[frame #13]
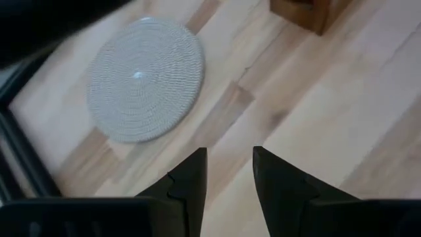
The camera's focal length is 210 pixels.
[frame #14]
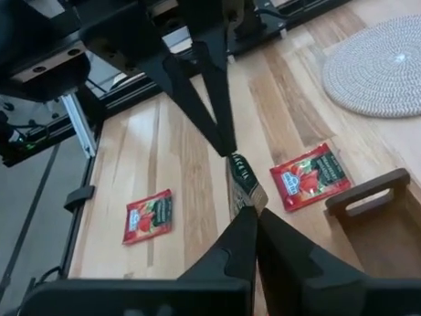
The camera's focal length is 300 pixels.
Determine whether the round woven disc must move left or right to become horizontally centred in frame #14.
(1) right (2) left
(2) left
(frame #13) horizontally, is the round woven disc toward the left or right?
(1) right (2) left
(2) left
